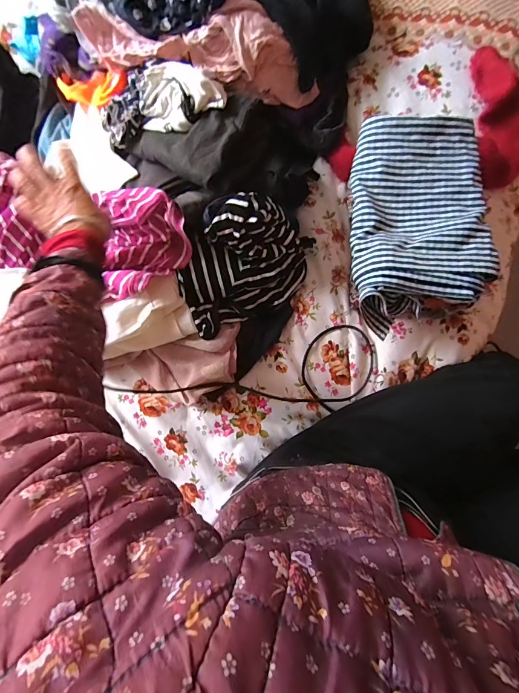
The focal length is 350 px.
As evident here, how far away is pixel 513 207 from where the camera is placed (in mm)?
573

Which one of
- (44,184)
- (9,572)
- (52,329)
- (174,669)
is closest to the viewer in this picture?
(174,669)

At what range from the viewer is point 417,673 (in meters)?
0.13

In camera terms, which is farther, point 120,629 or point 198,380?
point 198,380

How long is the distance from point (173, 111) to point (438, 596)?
595mm

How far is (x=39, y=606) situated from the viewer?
0.14 meters

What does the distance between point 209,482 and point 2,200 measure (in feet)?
1.64

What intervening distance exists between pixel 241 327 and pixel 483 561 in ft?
1.34

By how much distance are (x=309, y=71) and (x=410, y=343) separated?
1.474ft

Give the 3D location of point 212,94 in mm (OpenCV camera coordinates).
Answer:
(-63, -340, 473)

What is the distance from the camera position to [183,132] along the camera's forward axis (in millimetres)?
486

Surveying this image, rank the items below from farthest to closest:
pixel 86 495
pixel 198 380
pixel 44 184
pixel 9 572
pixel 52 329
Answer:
pixel 198 380 → pixel 44 184 → pixel 52 329 → pixel 86 495 → pixel 9 572

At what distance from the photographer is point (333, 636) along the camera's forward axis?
0.13 metres

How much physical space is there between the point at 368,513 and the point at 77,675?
12.00 inches

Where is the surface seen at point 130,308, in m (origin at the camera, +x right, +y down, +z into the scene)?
(-0.184, -0.055, 0.503)

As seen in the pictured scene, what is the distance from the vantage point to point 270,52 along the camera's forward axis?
1.656 ft

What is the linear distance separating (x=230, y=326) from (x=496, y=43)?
0.63 metres

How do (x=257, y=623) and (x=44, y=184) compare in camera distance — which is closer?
(x=257, y=623)

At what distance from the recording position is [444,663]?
137 millimetres

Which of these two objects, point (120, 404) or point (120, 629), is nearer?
point (120, 629)

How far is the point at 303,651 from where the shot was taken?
0.12 metres

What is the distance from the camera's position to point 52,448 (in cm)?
21.2

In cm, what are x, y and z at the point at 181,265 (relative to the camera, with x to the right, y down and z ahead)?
(-11.2, -11.8, 50.7)
